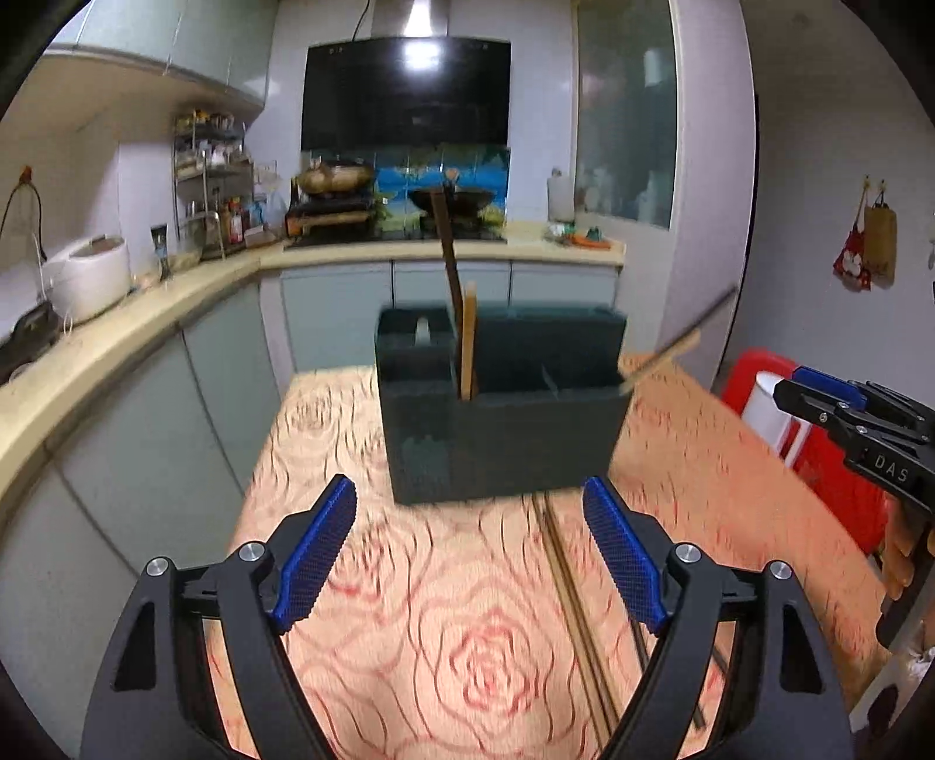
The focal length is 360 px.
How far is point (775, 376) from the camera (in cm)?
63.6
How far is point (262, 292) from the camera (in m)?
1.005
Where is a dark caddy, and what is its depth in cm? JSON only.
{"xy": [503, 433], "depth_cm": 28.1}
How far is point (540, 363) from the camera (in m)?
0.303
